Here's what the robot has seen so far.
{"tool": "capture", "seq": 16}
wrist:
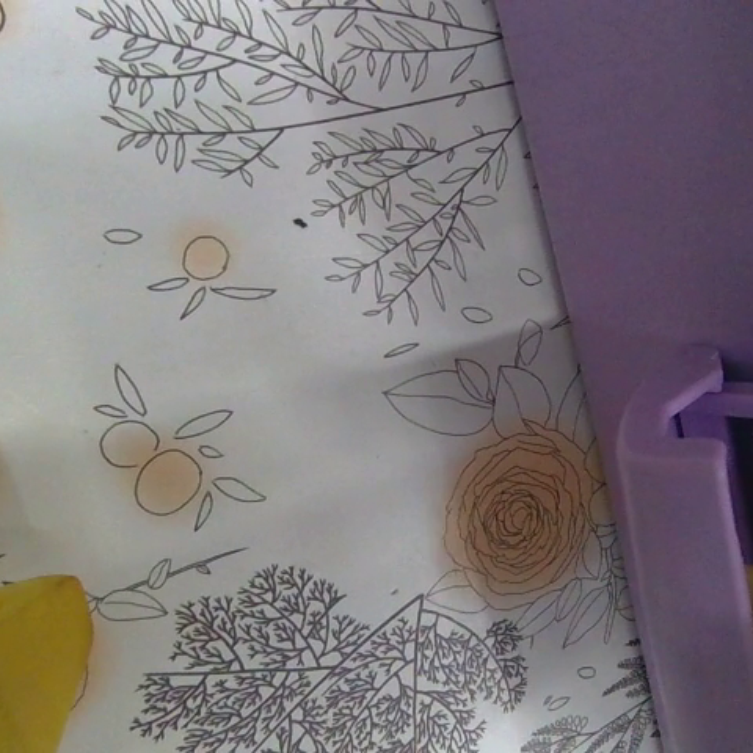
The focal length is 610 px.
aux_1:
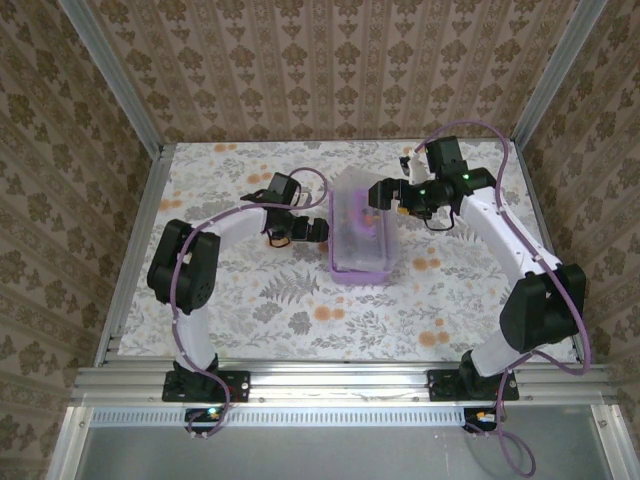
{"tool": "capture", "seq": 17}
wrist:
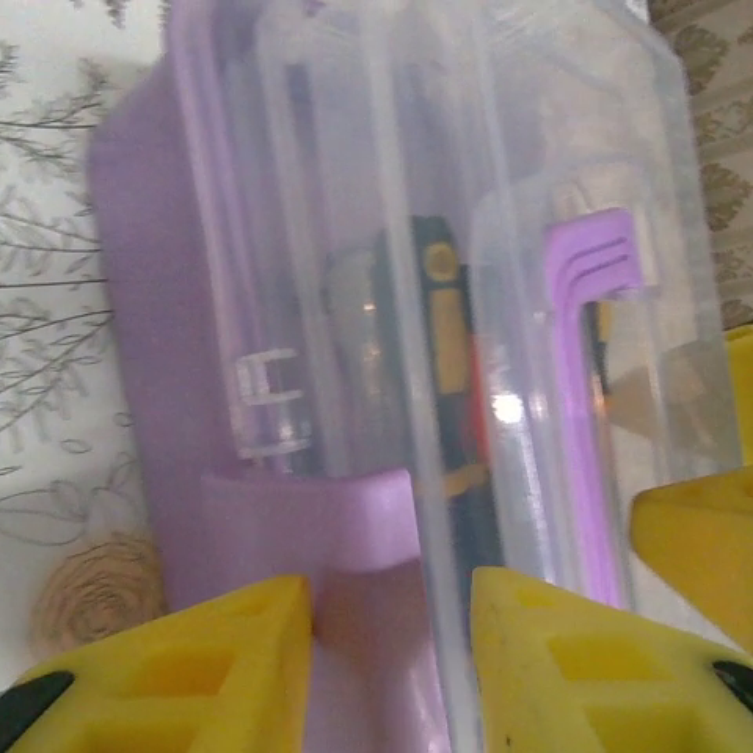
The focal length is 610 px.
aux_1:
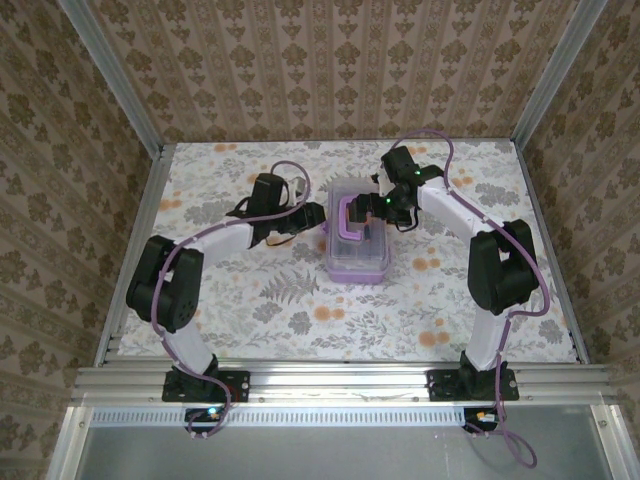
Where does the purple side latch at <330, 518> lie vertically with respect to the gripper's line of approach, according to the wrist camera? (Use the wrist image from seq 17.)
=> 9 mm up
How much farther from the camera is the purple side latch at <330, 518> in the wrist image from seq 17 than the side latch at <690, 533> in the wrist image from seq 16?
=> 20 mm
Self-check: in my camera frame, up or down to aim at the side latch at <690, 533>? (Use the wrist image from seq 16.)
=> Up
